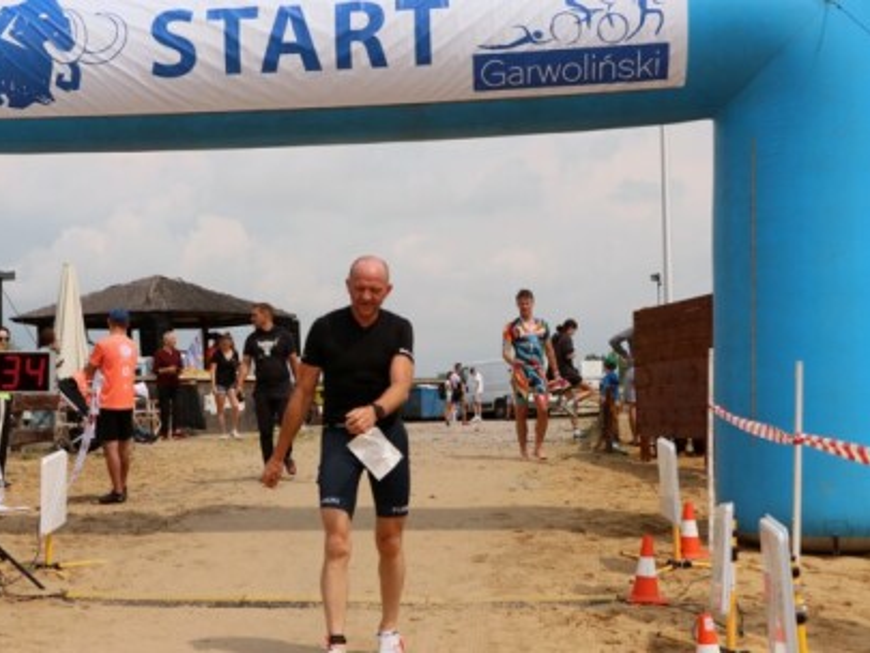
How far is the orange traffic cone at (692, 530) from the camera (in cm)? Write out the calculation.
Edge pixels: (685, 501), (702, 560)
Real span: about 37.0 cm
Span in pixels = sqrt((702 - 685)^2 + (560 - 501)^2) = 61 px
Focal length: about 1140 px
Distance from the camera = focal length * real span / span in pixels = 1140 * 37.0 / 61 = 691.5 cm
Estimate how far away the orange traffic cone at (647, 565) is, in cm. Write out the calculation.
Edge pixels: (644, 535), (656, 604)
Real span: about 36.4 cm
Span in pixels = sqrt((656 - 644)^2 + (604 - 535)^2) = 70 px
Distance from the camera = focal length * real span / span in pixels = 1140 * 36.4 / 70 = 592.8 cm
